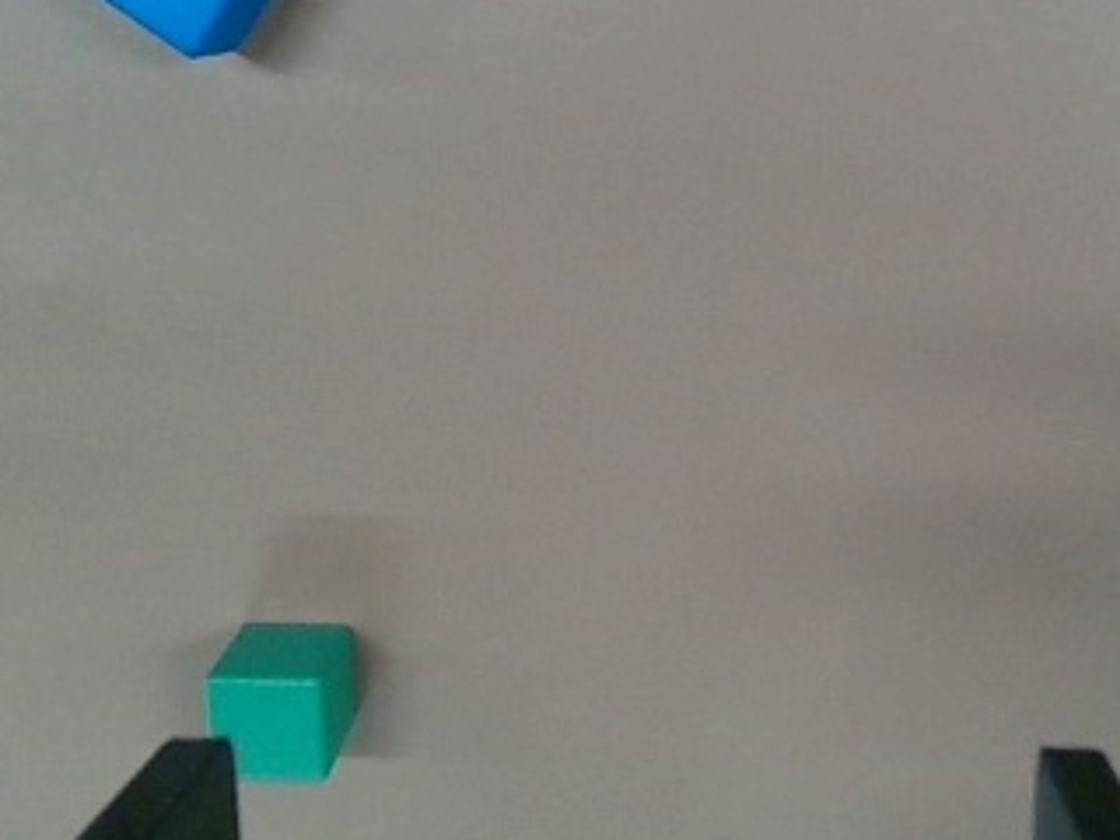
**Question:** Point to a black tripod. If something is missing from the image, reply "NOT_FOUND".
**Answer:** NOT_FOUND

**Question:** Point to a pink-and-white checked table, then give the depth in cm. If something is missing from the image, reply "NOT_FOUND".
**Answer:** NOT_FOUND

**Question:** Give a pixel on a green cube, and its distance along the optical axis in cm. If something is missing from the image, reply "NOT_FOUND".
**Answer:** 285,698, 57.0 centimeters

